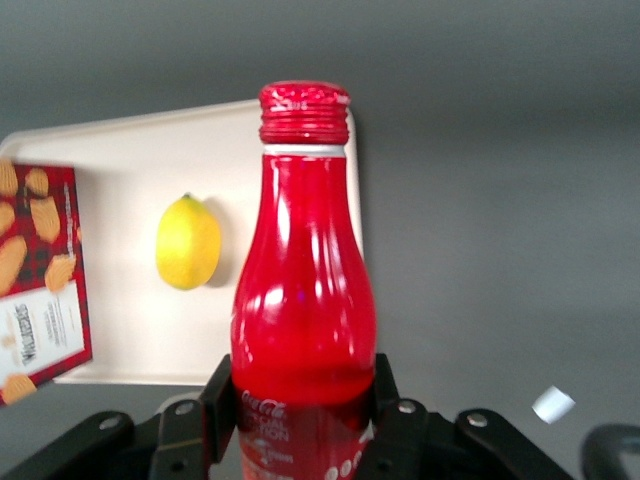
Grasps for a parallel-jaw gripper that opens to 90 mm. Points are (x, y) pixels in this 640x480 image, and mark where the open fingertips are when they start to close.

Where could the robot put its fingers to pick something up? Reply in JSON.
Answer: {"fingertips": [[152, 230], [235, 261]]}

